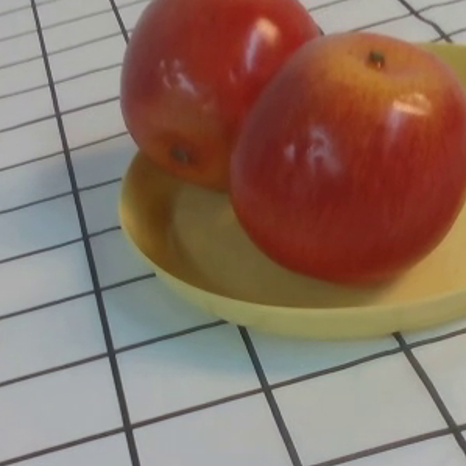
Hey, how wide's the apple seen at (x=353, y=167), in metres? 0.075 metres
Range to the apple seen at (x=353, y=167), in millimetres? 289 millimetres
